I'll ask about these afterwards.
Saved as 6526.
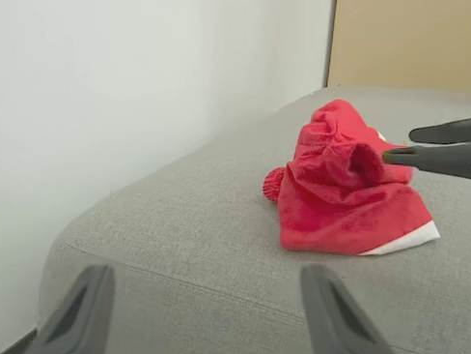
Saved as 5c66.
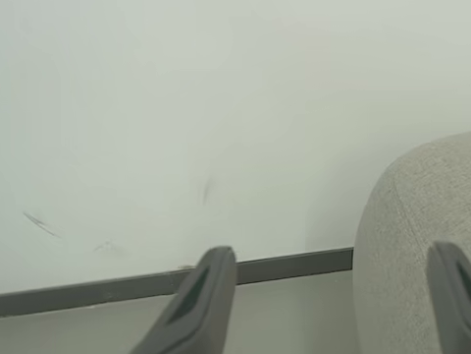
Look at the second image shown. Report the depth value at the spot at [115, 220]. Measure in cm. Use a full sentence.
Measured from the camera, the spot at [115, 220] is 74.5 cm away.
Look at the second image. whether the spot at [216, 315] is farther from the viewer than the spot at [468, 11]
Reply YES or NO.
NO
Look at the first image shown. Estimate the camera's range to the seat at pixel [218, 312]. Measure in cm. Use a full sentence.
The depth of the seat at pixel [218, 312] is 38.9 cm.
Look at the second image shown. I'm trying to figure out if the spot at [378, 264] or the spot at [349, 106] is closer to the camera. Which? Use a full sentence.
Depth-wise, of the spot at [378, 264] and the spot at [349, 106], the nearer is the spot at [378, 264].
